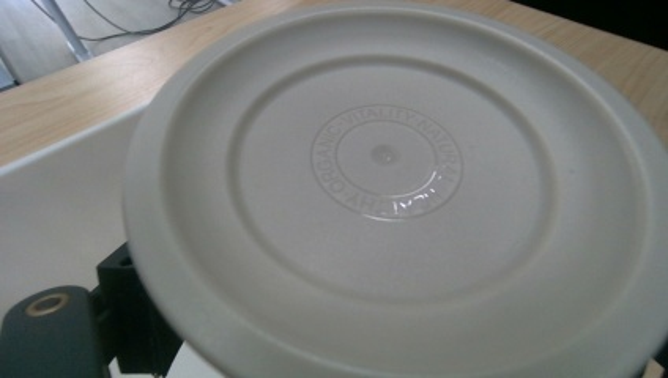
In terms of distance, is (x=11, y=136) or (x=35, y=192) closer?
(x=35, y=192)

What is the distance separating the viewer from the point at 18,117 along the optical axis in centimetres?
28.4

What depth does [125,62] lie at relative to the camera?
0.327 meters

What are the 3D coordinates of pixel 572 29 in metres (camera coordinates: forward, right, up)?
(0.334, 0.235, 0.158)

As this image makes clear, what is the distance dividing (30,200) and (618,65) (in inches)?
16.28

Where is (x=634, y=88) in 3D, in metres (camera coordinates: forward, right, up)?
(0.276, 0.244, 0.082)

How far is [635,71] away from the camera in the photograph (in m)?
0.290

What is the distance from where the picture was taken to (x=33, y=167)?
0.118m

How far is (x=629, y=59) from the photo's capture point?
30.2cm

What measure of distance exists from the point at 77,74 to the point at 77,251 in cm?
25.6

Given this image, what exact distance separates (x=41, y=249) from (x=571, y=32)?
1.433 ft

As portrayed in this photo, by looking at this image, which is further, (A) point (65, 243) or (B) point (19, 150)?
(B) point (19, 150)

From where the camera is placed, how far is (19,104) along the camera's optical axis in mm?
294

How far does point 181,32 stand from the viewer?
1.169 feet

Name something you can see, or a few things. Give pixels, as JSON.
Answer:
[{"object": "plate", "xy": [385, 189]}]

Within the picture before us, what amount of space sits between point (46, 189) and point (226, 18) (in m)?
0.310

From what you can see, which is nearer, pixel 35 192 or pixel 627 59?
pixel 35 192

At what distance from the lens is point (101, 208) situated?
0.141 m
